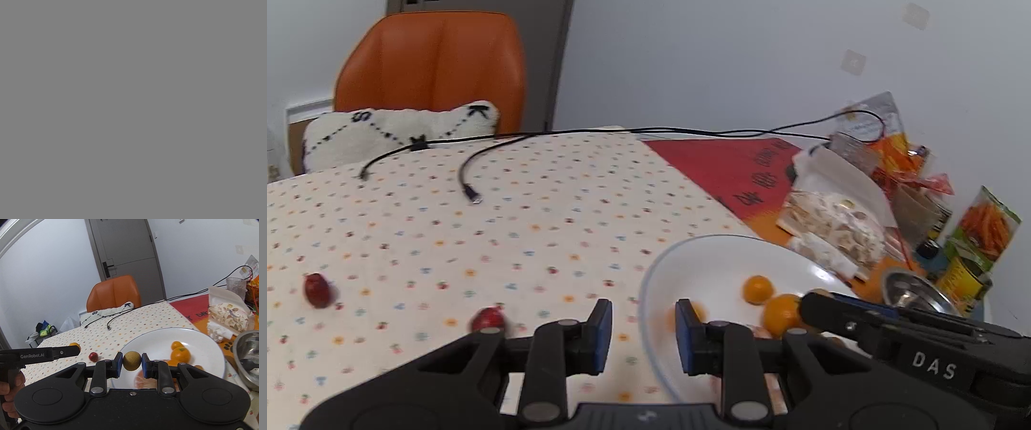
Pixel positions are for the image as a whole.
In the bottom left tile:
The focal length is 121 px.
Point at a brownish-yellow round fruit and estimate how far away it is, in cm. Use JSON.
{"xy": [131, 361], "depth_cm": 12.2}
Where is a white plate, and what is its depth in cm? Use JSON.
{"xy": [154, 339], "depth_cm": 28.4}
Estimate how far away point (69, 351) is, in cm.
16.3
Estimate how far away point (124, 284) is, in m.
0.90
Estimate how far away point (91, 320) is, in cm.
88.6
